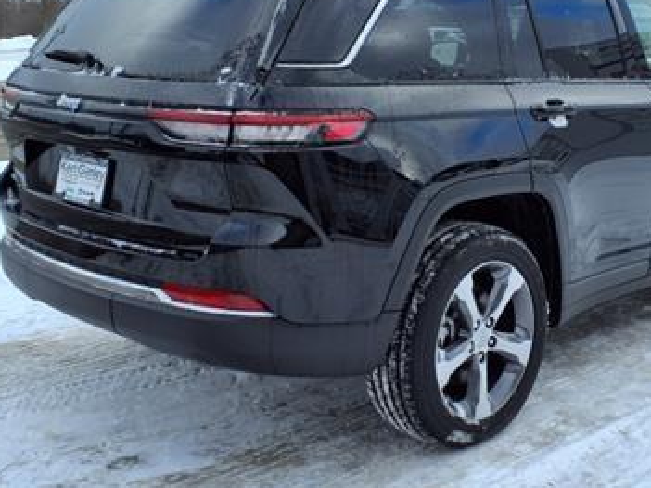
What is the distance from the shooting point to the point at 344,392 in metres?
4.07

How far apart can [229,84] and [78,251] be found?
884 mm

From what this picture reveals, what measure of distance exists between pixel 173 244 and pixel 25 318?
7.70 ft

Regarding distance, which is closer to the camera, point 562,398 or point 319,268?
point 319,268

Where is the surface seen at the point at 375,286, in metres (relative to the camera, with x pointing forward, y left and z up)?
(3.00, -0.16, -0.13)

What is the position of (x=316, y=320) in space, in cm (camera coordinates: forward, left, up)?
(295, 3, -23)

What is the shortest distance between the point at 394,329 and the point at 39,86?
5.13 ft

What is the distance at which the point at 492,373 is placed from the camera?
3.56m

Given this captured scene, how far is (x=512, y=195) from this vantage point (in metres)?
3.51

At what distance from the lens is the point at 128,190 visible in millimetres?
3055

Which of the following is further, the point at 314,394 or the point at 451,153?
the point at 314,394

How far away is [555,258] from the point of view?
3.68 meters

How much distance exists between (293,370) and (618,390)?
1.65 m

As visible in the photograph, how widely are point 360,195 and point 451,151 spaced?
43 centimetres

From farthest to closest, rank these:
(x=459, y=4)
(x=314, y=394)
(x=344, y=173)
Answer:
1. (x=314, y=394)
2. (x=459, y=4)
3. (x=344, y=173)

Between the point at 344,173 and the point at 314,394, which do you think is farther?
the point at 314,394

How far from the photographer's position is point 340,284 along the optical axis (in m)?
2.94

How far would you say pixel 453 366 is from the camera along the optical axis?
3.31 metres

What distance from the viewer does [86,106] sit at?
3158 millimetres

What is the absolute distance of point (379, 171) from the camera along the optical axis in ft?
9.65

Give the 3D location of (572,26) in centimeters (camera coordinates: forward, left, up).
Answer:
(381, -102, 90)

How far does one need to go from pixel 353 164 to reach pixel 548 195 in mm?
1007

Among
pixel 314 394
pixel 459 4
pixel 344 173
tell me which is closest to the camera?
pixel 344 173
